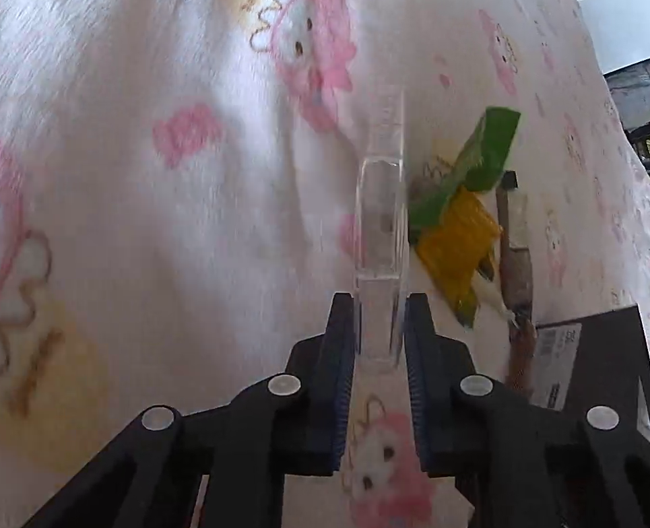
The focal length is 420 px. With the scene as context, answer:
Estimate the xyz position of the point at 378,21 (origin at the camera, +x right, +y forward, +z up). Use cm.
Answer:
(2.8, 20.4, 13.6)

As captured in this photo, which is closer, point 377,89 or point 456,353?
point 456,353

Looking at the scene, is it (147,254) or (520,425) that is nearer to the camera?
(520,425)

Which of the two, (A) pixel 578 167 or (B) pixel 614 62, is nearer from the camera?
(A) pixel 578 167

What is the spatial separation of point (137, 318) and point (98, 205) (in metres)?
0.033

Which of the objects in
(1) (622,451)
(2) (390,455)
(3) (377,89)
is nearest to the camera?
(1) (622,451)

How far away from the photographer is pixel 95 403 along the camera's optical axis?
9.0cm

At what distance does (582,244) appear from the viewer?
44.3 cm

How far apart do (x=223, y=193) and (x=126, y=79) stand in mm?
51

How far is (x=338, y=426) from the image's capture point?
7.8cm

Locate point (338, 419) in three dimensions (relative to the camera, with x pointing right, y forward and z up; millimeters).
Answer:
(2, 79, -31)

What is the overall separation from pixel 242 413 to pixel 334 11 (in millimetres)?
187

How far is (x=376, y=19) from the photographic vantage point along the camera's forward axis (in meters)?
0.203

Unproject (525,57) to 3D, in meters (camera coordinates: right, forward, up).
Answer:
(0.227, 0.390, 0.232)

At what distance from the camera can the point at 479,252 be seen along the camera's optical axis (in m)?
0.233

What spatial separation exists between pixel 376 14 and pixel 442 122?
82mm

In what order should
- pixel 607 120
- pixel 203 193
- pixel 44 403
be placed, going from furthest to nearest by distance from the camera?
pixel 607 120 → pixel 203 193 → pixel 44 403

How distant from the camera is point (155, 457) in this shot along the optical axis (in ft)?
0.209

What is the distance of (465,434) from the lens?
71 mm

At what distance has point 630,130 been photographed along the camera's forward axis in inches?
61.62

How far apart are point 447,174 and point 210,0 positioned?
16.7 cm

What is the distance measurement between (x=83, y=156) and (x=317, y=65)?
0.116 m

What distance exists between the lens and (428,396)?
7.9 cm
